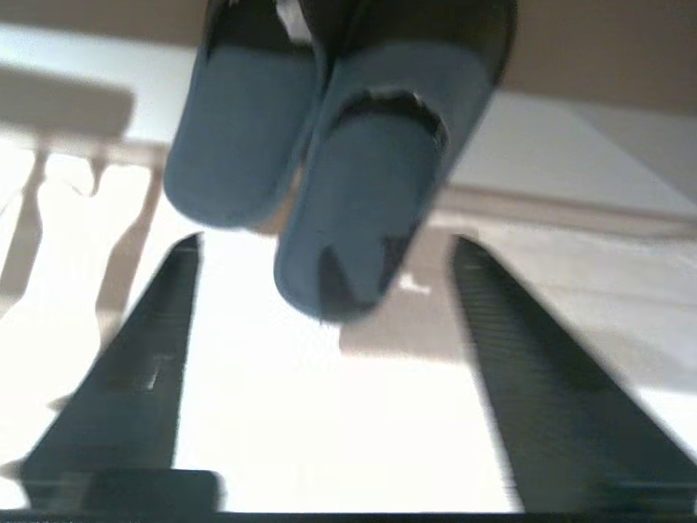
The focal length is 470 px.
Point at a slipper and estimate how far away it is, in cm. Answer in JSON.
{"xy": [420, 64], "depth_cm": 28.3}
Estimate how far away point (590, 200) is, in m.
0.325
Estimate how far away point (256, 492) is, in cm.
37.4
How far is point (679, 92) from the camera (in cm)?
33.3
